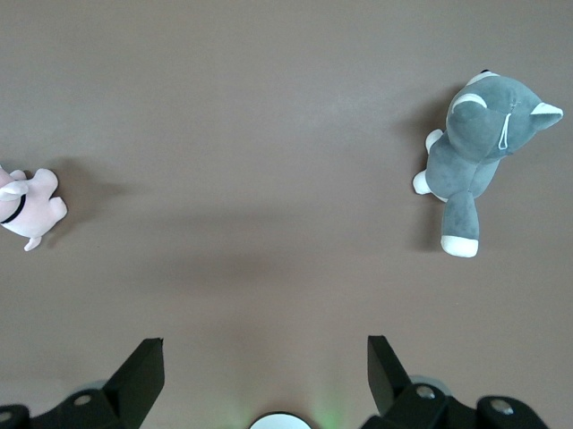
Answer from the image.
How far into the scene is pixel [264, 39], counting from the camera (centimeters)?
About 57.6 cm.
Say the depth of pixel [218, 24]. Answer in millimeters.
It's about 574 mm away.
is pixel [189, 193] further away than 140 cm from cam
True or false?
False.
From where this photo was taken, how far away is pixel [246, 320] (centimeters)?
It's 67.2 cm away.
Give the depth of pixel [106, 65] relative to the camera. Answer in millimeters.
Maybe 592 mm.
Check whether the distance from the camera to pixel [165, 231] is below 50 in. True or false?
True.
